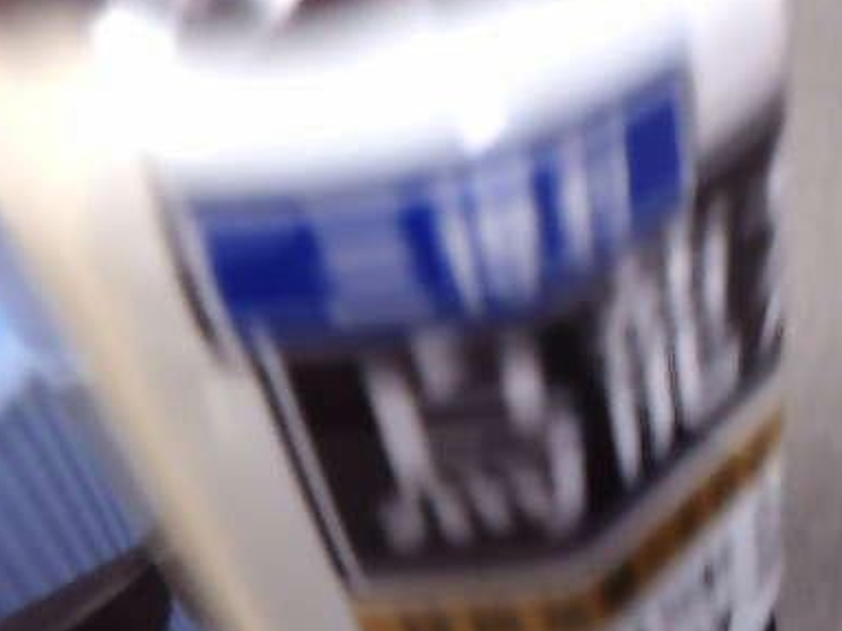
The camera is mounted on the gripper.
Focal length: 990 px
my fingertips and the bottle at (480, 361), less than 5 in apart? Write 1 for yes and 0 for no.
1

